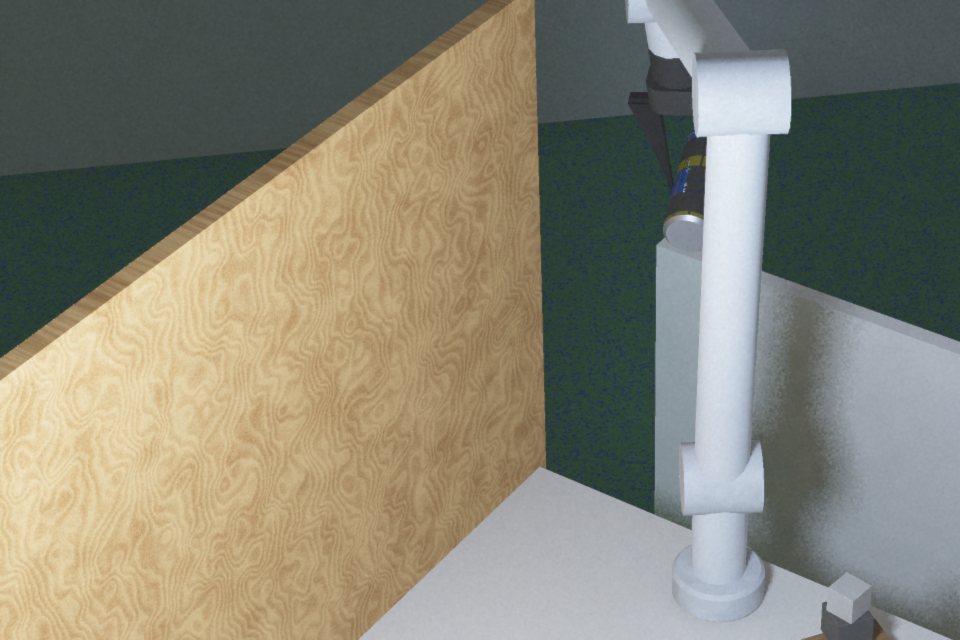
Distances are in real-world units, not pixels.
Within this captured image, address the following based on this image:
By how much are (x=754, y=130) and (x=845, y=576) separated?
539mm

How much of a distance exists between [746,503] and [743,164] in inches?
17.15

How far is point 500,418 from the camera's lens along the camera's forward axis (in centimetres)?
269.9

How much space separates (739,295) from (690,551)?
39.9 centimetres

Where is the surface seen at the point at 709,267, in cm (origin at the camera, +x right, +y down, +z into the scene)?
(20.5, -4.7, 232.1)

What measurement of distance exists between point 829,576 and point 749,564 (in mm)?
431

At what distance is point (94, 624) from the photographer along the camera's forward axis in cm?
221.2

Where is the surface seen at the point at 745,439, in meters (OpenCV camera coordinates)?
(0.253, 0.114, 2.481)

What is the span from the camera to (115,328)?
2.102 m

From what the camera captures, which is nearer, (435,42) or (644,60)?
(435,42)

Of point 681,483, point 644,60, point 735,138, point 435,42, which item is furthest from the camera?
point 644,60

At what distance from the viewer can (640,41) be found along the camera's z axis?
5057 mm

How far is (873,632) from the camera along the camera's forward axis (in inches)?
100.41

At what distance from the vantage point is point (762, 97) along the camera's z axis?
216.3 cm

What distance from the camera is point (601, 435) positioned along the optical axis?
171.05 inches

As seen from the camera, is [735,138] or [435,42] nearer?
[735,138]

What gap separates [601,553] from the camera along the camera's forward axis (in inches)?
106.03

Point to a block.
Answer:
[849,598]
